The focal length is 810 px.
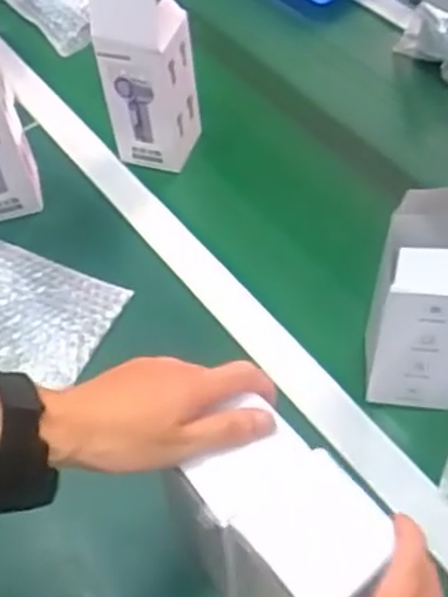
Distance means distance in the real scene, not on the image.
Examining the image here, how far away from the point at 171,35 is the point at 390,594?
0.540 meters

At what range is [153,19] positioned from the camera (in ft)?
2.443

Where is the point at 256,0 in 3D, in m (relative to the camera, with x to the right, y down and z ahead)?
(0.045, -0.414, 1.088)

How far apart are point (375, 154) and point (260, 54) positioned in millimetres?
238

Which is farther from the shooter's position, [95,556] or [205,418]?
[95,556]

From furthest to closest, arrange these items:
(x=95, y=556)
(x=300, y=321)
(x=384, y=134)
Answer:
1. (x=384, y=134)
2. (x=300, y=321)
3. (x=95, y=556)

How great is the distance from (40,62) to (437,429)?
74.8 centimetres

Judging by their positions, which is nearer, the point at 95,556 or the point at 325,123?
the point at 95,556

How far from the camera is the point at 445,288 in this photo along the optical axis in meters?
0.575

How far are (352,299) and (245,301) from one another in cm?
11.2

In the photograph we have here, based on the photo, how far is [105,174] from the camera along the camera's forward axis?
89.1cm

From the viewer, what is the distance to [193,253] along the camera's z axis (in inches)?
31.80

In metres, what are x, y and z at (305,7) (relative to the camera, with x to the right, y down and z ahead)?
(0.111, -0.391, 1.055)

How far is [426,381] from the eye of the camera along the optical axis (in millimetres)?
674

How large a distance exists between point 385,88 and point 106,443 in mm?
646

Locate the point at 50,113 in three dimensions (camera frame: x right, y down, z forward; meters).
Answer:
(-0.210, -0.224, 0.963)

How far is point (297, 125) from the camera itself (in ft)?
3.021

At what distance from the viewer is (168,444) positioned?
48.6cm

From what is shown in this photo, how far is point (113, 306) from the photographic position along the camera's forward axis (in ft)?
2.513

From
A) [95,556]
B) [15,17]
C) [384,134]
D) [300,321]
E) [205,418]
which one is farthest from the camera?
[15,17]

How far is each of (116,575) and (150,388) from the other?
0.263 m

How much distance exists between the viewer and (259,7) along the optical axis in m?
1.082
